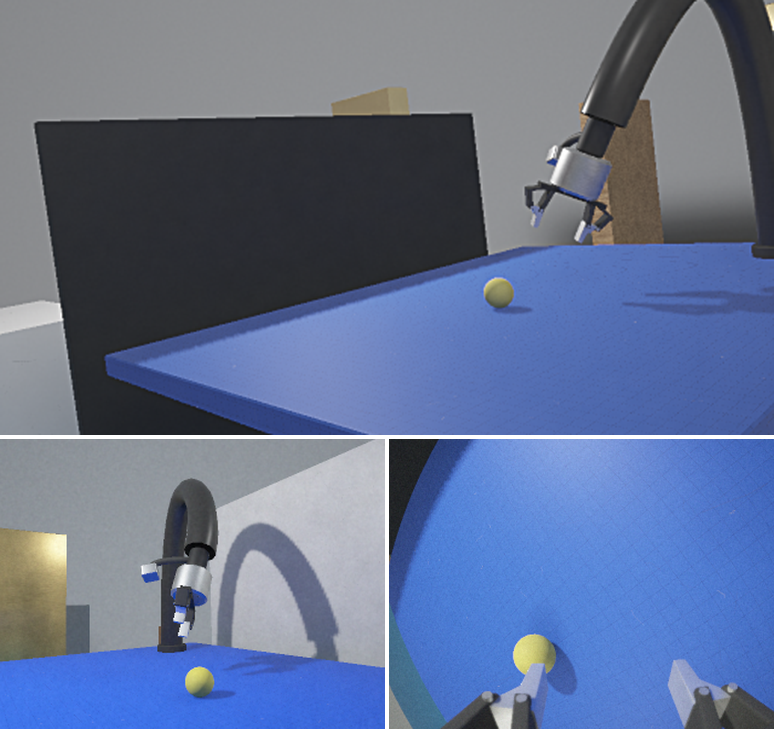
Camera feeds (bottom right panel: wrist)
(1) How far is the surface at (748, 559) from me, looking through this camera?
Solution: Depth: 0.147 metres.
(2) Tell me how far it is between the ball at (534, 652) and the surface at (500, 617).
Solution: Estimated: 0.088 metres.
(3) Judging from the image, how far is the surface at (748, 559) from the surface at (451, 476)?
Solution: Somewhere around 0.379 metres.
